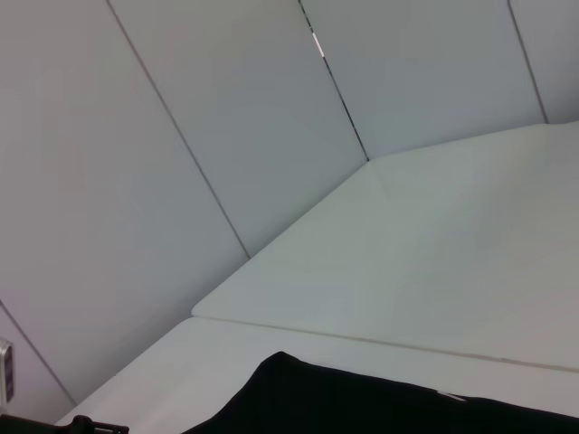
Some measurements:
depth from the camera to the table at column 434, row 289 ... 64.3 centimetres
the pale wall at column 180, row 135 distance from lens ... 95.9 centimetres
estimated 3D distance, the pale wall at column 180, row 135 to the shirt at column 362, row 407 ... 61.1 centimetres
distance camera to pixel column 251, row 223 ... 105.8 centimetres
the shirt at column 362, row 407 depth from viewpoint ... 50.9 centimetres
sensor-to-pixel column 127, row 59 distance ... 89.7 centimetres
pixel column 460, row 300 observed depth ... 60.1 centimetres
